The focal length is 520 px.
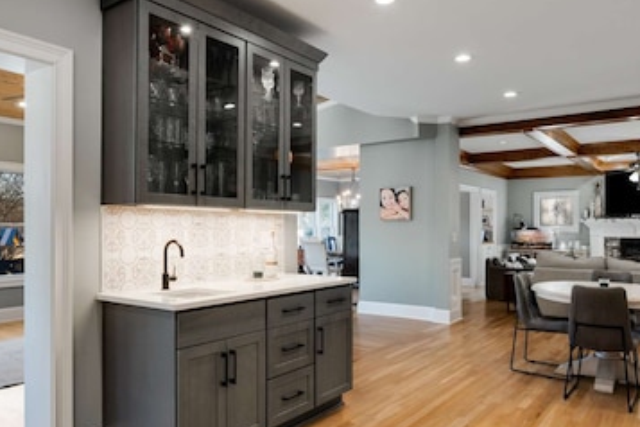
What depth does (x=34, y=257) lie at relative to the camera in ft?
8.64

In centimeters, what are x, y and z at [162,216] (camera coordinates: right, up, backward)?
(-96, -2, -316)

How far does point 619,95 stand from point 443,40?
2784 millimetres

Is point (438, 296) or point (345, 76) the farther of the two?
point (438, 296)

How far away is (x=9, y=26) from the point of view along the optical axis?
7.94 ft

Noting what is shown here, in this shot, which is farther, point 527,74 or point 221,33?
point 527,74

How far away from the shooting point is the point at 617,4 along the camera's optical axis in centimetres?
343

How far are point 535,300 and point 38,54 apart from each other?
4233 millimetres

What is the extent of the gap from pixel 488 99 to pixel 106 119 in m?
4.40

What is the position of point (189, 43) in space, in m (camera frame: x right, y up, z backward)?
(-0.73, 0.93, -2.90)

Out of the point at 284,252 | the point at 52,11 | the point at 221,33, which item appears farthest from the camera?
the point at 284,252

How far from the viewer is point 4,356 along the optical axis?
16.5ft

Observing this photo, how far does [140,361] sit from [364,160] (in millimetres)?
5601

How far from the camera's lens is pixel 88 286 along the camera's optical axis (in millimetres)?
2715

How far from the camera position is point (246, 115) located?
3.23 metres

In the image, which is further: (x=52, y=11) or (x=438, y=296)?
(x=438, y=296)

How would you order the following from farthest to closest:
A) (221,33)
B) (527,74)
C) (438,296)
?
(438,296)
(527,74)
(221,33)

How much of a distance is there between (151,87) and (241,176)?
0.75 meters

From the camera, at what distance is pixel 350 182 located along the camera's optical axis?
13.5m

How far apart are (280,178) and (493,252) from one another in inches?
377

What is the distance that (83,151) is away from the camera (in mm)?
2684

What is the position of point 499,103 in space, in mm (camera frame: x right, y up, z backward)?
(2031, 1249, -6058)

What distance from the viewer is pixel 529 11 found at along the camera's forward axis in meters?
3.55
